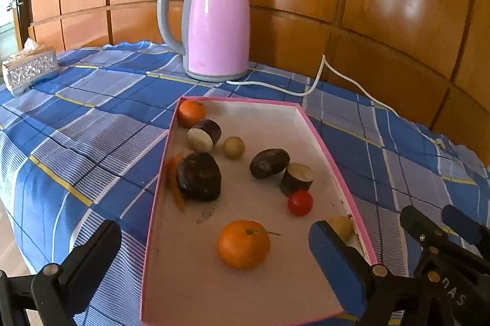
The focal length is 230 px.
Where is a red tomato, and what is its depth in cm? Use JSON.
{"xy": [299, 203], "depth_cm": 20.3}
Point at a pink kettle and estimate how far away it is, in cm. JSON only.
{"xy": [216, 25], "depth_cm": 38.3}
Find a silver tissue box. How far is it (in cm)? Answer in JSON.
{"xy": [29, 70], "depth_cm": 43.8}
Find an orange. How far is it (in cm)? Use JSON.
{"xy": [245, 244], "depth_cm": 15.5}
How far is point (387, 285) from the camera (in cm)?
5.0
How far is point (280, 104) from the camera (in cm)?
33.9
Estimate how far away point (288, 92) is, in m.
0.439
